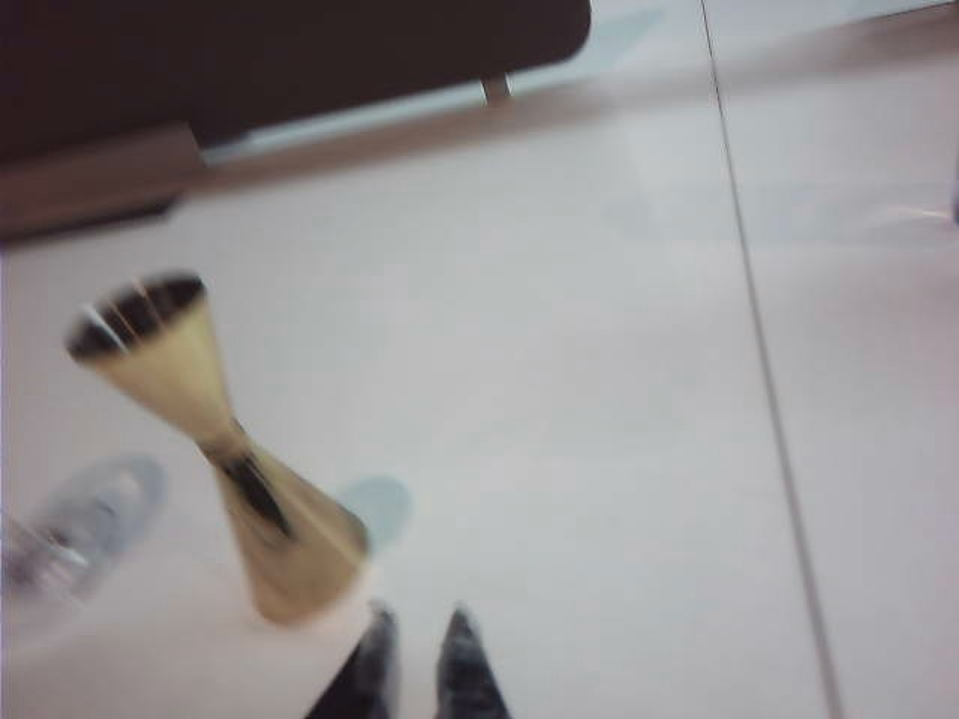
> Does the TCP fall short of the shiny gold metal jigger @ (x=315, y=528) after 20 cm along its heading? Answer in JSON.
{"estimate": false}
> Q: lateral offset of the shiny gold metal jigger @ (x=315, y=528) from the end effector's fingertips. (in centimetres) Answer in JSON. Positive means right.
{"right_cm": -6.0}
